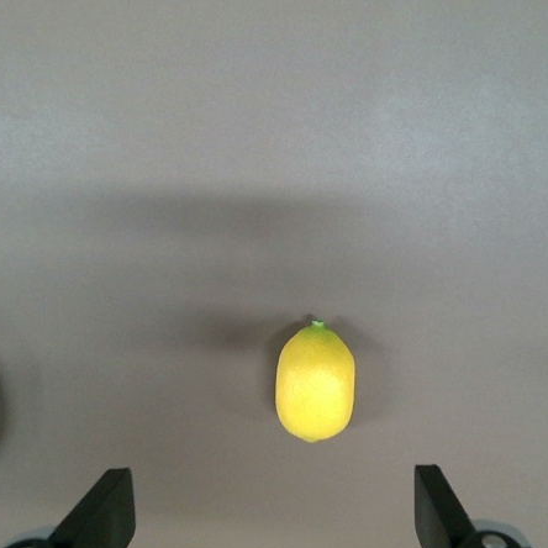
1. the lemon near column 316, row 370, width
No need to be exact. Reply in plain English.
The width of the lemon near column 316, row 370 is 5 cm.
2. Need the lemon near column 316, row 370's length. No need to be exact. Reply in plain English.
The length of the lemon near column 316, row 370 is about 9 cm.
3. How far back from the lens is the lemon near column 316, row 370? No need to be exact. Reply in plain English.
The camera is separated from the lemon near column 316, row 370 by 33 cm.
